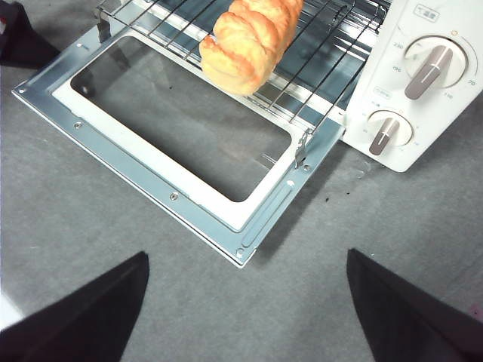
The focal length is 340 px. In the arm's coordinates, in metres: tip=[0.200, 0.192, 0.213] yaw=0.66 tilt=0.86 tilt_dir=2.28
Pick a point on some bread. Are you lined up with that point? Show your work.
Bread: pixel (253, 33)
Going straight down, the gripper lands at: (259, 319)
Offset right in the image: about 0.000 m
Offset up in the image: about 0.190 m
Image right, in the arm's axes = (cos(yaw), sin(yaw)) = (cos(0.66), sin(0.66)) = (0.790, 0.613)
Image up, in the arm's axes = (-sin(yaw), cos(yaw)) = (-0.613, 0.790)
Move = offset right * image right + offset up * image up = 0.000 * (0.790, 0.613) + 0.190 * (-0.613, 0.790) = (-0.116, 0.150) m
New position = tip + move = (0.200, 0.192) + (-0.116, 0.150) = (0.084, 0.342) m
Distance to move = sqrt((-0.116)^2 + 0.150^2) = 0.190 m
Lined up (within 0.02 m)? 0.190 >= 0.02, so no
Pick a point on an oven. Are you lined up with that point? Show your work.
Oven: pixel (373, 75)
Going straight down, the gripper lands at: (259, 319)
Offset right in the image: about 0.086 m
Offset up in the image: about 0.153 m
Image right, in the arm's axes = (cos(yaw), sin(yaw)) = (cos(0.66), sin(0.66)) = (0.790, 0.613)
Image up, in the arm's axes = (-sin(yaw), cos(yaw)) = (-0.613, 0.790)
Move = offset right * image right + offset up * image up = 0.086 * (0.790, 0.613) + 0.153 * (-0.613, 0.790) = (-0.026, 0.174) m
New position = tip + move = (0.200, 0.192) + (-0.026, 0.174) = (0.174, 0.366) m
Distance to move = sqrt((-0.026)^2 + 0.174^2) = 0.176 m
Lined up (within 0.02 m)? 0.176 >= 0.02, so no
